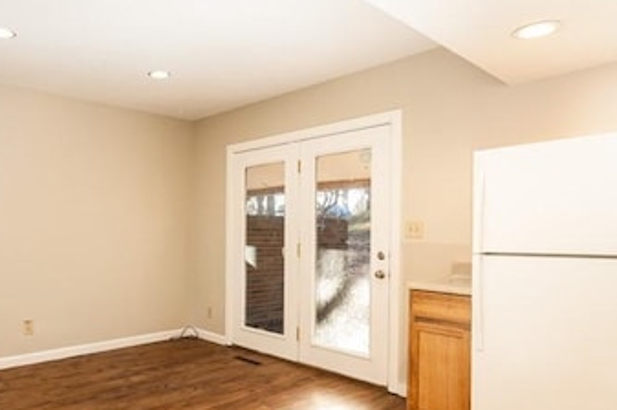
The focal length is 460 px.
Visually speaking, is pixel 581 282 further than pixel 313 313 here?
No

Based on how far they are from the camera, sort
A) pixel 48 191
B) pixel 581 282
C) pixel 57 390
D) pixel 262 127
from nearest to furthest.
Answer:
pixel 581 282 < pixel 57 390 < pixel 48 191 < pixel 262 127

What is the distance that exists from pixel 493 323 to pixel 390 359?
4.39ft

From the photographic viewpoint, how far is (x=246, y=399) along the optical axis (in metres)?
3.17

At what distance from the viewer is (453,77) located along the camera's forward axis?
3540 mm

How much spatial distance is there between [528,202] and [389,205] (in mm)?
1410

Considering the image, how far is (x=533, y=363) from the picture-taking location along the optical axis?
235cm

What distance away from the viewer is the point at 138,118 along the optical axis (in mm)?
4679

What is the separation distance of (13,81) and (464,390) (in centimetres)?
405

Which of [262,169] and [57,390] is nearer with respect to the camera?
[57,390]

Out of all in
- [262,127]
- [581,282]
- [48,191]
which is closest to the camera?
[581,282]

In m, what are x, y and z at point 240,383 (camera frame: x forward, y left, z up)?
(3.53, 0.56, -1.43)

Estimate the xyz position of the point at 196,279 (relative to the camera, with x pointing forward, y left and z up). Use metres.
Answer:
(5.10, 1.31, -0.86)

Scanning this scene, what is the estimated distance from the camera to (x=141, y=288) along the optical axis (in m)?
4.61

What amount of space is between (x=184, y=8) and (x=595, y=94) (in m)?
2.36

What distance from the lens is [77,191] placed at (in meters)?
4.10

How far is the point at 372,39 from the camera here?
334 centimetres

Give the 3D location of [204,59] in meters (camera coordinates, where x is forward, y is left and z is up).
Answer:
(3.45, 0.81, 1.08)

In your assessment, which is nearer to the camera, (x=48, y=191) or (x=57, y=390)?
(x=57, y=390)

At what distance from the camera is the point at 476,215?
8.40 feet

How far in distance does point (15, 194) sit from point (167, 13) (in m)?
2.22

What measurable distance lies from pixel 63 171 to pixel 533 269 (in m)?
3.74

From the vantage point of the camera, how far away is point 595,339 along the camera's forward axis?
87.8 inches
